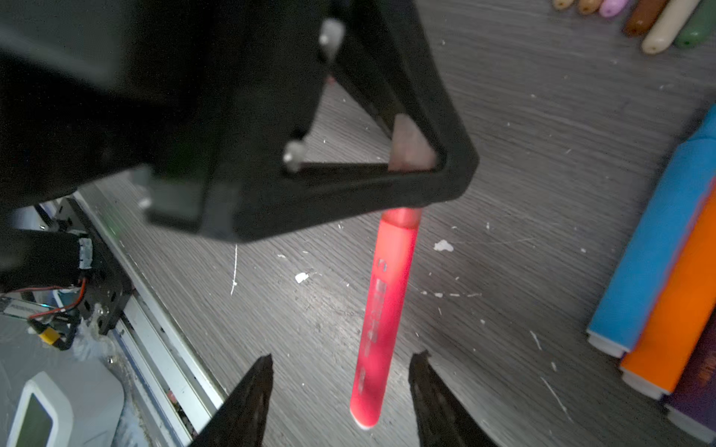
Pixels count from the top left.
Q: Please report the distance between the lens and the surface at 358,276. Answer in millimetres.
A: 178
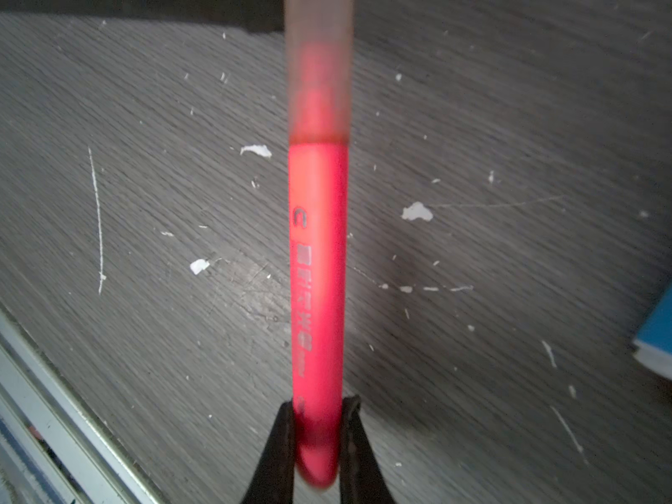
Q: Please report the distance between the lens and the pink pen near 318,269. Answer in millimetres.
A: 69
